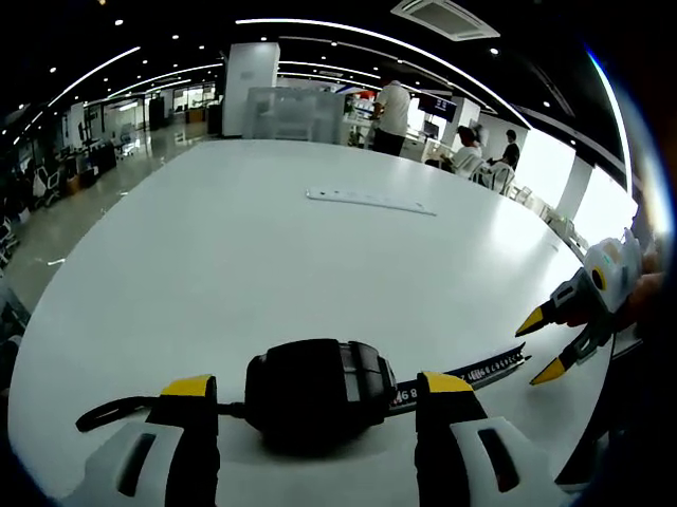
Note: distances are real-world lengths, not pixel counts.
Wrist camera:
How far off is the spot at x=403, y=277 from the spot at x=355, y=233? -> Approximately 10.2cm
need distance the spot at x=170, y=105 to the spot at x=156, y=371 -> Approximately 676.2cm
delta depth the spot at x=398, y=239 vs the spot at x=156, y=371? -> Approximately 21.4cm
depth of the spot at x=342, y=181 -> Approximately 51.1cm
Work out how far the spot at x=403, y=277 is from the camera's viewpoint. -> Approximately 28.0cm
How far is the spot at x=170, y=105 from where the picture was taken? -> Approximately 361.5cm
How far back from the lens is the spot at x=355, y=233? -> Approximately 33.8cm
